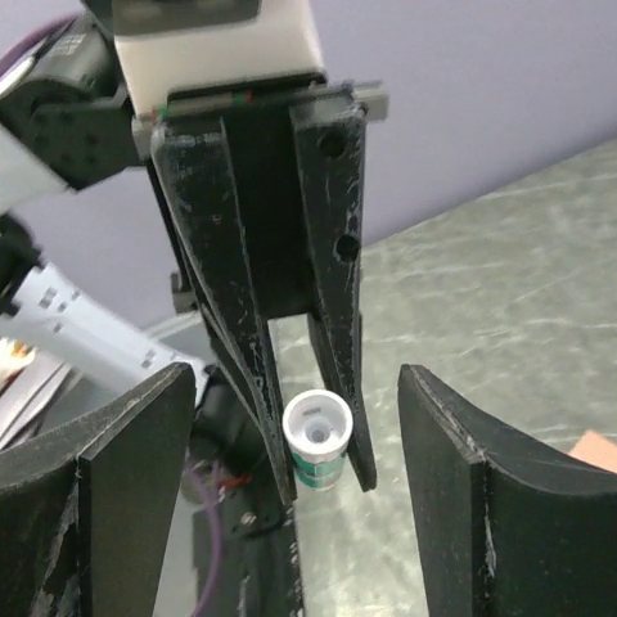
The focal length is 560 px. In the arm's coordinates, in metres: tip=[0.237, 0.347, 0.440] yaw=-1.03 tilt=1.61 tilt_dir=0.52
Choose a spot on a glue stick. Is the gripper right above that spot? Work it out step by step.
Glue stick: at (318, 444)
Where the gripper would land: (328, 414)
Error right in the image ≈ -0.004 m
Error up in the image ≈ -0.008 m
Image right, in the arm's axes = (cos(yaw), sin(yaw)) = (cos(-1.03), sin(-1.03)) = (0.515, -0.857)
Image up, in the arm's axes = (-sin(yaw), cos(yaw)) = (0.857, 0.515)
Move = error right * image right + error up * image up = -0.004 * (0.515, -0.857) + (-0.008) * (0.857, 0.515) = (-0.009, -0.001) m
New position = tip + move = (0.237, 0.347) + (-0.009, -0.001) = (0.228, 0.346) m
Length of the move = sqrt((-0.009)^2 + (-0.001)^2) = 0.009 m
Lined up (within 0.02 m)? 0.009 < 0.02, so yes
